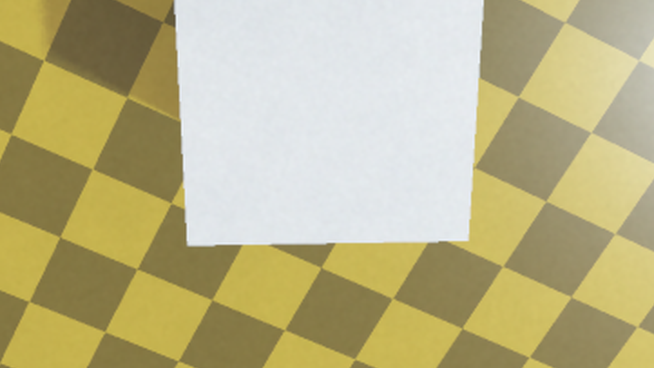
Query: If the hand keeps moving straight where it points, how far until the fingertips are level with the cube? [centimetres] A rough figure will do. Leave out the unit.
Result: 6
